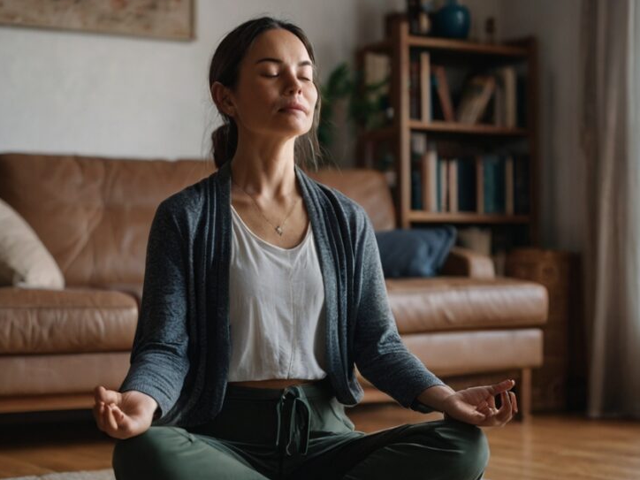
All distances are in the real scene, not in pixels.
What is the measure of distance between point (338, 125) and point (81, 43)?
1.18 metres

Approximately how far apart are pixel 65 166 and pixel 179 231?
2.10 meters

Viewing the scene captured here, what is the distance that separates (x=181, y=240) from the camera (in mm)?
1853

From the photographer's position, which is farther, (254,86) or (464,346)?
(464,346)

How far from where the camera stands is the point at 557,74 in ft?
15.4

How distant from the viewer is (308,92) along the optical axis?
188 centimetres

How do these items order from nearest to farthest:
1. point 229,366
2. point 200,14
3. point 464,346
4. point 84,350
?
1. point 229,366
2. point 84,350
3. point 464,346
4. point 200,14

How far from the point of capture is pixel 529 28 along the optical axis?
4.89 meters

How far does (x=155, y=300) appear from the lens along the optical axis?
182 centimetres

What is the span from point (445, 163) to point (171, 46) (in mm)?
1239

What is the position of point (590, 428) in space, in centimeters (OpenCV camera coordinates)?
(89, 62, 358)

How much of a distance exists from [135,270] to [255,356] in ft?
6.64

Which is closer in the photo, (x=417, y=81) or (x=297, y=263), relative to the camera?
(x=297, y=263)

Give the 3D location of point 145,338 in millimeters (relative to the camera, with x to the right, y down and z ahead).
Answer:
(-289, 162, 1791)

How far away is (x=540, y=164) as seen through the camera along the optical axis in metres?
4.81

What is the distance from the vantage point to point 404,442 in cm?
175

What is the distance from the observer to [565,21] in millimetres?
4667

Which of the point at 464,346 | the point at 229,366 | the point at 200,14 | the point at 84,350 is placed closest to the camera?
the point at 229,366

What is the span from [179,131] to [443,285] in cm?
139

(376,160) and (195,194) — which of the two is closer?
(195,194)

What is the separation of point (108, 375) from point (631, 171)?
2.07m

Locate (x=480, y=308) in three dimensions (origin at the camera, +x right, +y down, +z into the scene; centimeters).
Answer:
(54, 23, 366)

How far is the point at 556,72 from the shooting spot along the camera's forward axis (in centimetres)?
471
